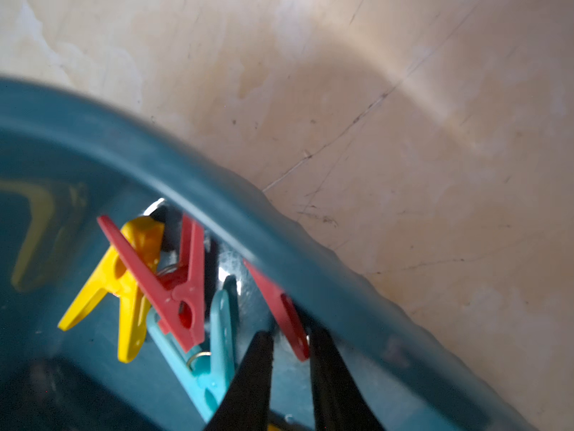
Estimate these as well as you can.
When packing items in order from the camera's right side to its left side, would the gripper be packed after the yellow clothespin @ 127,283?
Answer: no
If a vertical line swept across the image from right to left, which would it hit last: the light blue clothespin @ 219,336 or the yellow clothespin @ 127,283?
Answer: the yellow clothespin
